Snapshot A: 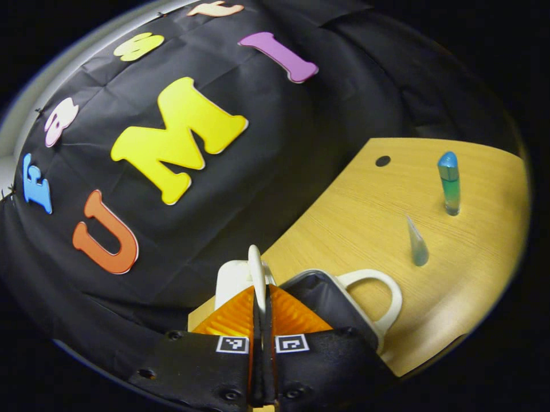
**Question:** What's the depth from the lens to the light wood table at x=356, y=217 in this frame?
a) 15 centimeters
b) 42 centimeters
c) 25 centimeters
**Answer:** b

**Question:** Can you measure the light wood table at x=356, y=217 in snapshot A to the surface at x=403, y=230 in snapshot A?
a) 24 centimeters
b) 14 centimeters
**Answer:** b

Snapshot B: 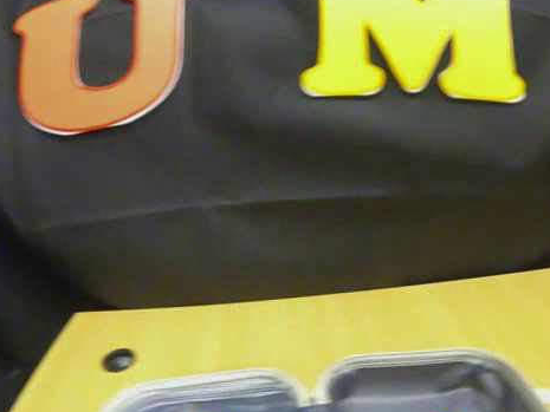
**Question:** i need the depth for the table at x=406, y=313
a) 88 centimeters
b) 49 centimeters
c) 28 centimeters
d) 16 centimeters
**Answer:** b

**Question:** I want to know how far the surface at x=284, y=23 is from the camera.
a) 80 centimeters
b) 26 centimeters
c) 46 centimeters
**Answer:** c

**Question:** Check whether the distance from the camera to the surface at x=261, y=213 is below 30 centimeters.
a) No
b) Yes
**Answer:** a

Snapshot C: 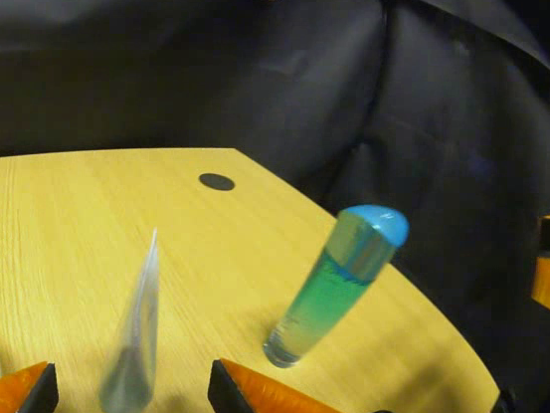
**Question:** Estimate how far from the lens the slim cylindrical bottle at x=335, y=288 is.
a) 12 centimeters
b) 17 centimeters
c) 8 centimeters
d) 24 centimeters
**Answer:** b

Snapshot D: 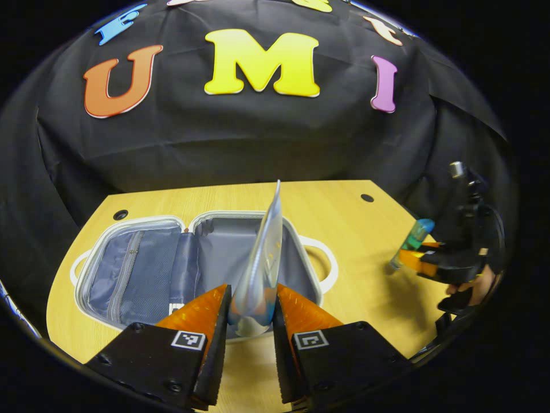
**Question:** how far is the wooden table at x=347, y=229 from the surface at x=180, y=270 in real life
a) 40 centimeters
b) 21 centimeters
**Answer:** a

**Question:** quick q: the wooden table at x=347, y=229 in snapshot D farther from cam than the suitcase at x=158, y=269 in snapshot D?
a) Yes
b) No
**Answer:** a

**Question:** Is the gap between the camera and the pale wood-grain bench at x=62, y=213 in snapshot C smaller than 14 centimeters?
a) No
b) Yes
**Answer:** a

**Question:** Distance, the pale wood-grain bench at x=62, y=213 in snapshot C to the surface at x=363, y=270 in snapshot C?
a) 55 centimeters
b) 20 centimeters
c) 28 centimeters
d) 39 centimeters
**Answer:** c

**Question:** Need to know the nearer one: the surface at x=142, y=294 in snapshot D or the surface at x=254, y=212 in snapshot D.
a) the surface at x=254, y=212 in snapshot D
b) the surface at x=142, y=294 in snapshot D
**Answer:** b

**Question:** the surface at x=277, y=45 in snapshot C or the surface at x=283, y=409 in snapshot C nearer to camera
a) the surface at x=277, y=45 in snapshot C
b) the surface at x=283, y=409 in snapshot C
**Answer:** b

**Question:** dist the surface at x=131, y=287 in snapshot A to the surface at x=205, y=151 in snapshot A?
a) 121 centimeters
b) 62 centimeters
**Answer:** b

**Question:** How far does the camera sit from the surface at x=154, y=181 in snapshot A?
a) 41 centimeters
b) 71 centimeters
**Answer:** a

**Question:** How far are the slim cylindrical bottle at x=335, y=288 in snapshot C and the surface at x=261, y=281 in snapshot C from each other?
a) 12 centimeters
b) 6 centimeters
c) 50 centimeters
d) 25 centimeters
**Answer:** a

